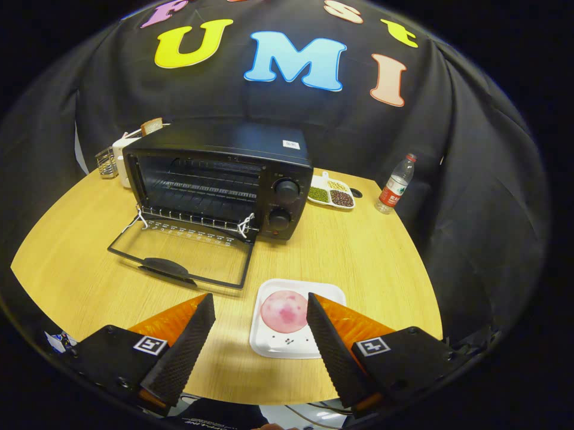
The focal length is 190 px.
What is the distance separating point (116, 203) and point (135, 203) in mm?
71

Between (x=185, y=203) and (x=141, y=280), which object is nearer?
(x=141, y=280)

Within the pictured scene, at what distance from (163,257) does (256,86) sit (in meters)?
0.673

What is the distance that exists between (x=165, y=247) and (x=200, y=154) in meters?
0.221

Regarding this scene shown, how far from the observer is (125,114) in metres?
0.493

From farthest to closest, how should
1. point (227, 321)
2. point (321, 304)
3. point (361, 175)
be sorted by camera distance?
point (361, 175) → point (227, 321) → point (321, 304)

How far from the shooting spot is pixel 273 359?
0.187m

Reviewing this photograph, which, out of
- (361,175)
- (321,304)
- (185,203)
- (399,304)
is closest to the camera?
(321,304)

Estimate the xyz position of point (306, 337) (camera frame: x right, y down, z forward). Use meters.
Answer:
(0.034, 0.204, 0.225)

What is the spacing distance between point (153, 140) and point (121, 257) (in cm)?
27.7

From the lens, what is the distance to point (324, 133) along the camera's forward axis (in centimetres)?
66.9

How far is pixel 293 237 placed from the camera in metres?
0.414

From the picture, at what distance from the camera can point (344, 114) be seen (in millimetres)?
612

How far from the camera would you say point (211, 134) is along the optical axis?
1.051 ft

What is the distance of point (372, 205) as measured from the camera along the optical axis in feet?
1.990

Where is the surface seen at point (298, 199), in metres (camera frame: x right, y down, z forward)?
(0.018, -0.029, 0.306)

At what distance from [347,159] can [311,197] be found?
1.157 feet

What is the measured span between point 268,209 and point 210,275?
6.45 inches

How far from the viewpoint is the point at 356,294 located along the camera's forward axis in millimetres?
307

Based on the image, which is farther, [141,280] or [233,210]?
[233,210]

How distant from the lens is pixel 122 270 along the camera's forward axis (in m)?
0.246

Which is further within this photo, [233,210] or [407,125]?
[407,125]

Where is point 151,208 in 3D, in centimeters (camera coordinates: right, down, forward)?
(-29.2, -1.7, 34.3)
